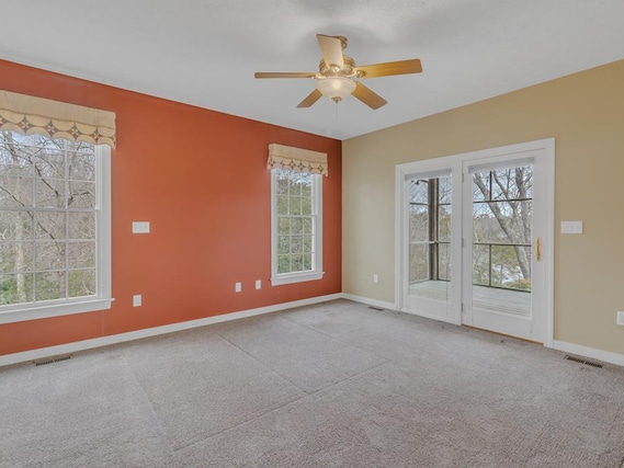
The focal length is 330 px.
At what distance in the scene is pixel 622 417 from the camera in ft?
6.97

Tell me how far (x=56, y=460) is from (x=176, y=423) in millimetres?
596

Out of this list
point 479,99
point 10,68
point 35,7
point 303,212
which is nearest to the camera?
point 35,7

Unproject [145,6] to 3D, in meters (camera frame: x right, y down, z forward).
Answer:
(-1.12, -1.53, 2.23)

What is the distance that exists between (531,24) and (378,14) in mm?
1142

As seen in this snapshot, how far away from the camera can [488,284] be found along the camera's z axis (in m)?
3.85

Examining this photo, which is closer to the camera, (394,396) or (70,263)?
(394,396)

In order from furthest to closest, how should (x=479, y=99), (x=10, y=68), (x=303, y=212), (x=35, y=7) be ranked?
(x=303, y=212), (x=479, y=99), (x=10, y=68), (x=35, y=7)

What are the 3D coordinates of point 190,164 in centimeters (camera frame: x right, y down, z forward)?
(-146, -83, 399)

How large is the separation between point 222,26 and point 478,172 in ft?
10.3

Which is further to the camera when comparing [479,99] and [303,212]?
[303,212]

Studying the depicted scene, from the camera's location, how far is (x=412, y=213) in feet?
15.3

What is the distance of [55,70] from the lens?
10.3 feet

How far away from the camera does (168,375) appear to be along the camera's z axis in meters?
2.77

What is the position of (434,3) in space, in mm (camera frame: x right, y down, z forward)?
(809, -1516, 2175)

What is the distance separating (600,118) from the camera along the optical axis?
3001 millimetres

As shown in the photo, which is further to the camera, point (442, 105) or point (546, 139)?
point (442, 105)

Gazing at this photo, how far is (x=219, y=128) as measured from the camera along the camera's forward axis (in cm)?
424

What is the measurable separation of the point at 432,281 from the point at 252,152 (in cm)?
299

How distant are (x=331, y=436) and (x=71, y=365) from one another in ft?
8.04

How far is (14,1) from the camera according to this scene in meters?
2.21

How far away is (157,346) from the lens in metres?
3.41

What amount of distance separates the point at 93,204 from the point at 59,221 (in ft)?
1.09
